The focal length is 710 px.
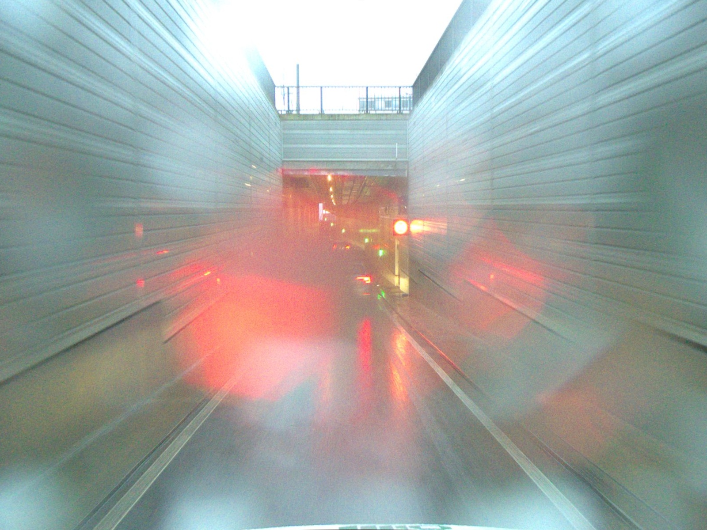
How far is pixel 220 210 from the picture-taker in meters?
12.7

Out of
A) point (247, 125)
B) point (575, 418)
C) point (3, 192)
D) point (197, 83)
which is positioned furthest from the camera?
point (247, 125)

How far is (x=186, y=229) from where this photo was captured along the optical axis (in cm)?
973

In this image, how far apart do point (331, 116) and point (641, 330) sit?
859 inches

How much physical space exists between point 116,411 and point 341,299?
582 inches

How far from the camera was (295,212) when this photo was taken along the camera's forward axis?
3483 cm

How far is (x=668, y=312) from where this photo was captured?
601 cm

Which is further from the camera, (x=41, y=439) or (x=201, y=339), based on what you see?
(x=201, y=339)

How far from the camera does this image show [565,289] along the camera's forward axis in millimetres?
8698

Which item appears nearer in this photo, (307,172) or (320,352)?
(320,352)

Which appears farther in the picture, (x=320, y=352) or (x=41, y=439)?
(x=320, y=352)

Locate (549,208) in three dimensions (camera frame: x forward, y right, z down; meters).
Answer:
(9.35, 2.57, -0.70)

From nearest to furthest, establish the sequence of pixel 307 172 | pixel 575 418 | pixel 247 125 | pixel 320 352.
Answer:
pixel 575 418 → pixel 247 125 → pixel 320 352 → pixel 307 172

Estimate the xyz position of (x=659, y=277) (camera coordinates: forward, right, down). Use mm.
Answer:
(6216, 2668, 102)

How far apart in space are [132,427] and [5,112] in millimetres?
3316

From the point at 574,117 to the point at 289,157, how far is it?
19.7 metres

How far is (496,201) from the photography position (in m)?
12.4

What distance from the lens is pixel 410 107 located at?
27349mm

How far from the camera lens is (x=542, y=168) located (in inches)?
372

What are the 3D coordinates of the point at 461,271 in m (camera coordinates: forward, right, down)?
(16.17, 2.45, 0.15)

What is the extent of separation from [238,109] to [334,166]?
41.8 feet

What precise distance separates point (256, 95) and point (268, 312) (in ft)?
19.2

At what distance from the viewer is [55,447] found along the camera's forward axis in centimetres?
516
